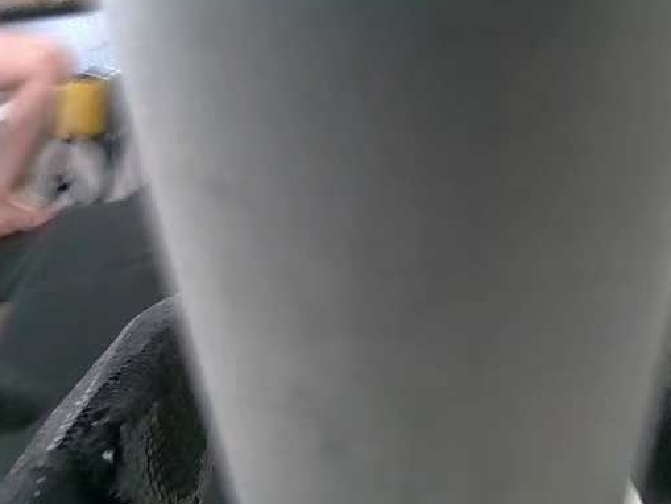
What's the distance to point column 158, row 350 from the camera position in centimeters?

6.9

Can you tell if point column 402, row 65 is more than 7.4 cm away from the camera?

no

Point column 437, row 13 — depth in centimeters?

3.8

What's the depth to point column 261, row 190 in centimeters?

4.8

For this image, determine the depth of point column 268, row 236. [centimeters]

5.0

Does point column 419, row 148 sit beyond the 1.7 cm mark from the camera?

yes

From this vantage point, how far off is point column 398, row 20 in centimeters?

3.9

